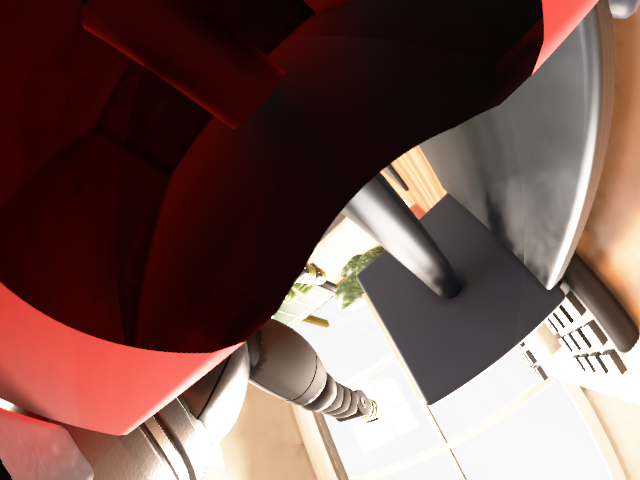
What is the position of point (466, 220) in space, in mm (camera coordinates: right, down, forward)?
(113, -15, 179)

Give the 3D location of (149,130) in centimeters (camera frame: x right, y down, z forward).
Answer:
(-8.2, -5.3, 9.8)

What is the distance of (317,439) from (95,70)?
3.092 metres

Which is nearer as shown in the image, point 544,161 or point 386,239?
point 544,161

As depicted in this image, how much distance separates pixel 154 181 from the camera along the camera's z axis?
10.1 cm

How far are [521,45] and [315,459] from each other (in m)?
3.172

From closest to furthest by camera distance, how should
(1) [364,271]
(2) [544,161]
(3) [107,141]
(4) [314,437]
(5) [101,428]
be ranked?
(5) [101,428]
(2) [544,161]
(3) [107,141]
(1) [364,271]
(4) [314,437]

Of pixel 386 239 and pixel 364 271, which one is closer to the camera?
pixel 386 239

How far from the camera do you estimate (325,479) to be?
6.258ft

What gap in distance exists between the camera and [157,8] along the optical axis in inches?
1.16

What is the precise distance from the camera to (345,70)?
0.104 feet

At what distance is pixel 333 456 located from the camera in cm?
201.6

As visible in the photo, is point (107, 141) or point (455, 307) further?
point (455, 307)

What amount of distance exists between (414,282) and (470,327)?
5.7cm

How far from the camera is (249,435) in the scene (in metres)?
1.947

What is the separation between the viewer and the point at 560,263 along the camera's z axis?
7.5cm

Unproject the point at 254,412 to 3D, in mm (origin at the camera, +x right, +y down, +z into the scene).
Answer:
(-676, 1779, 2214)

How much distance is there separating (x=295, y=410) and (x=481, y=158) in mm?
3224

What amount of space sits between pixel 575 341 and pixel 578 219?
0.198 metres

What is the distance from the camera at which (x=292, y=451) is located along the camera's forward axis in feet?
6.885

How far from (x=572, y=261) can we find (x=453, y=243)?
0.094 metres

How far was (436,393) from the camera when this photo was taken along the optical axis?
5.53 inches

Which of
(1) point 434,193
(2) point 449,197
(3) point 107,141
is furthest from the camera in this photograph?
(1) point 434,193
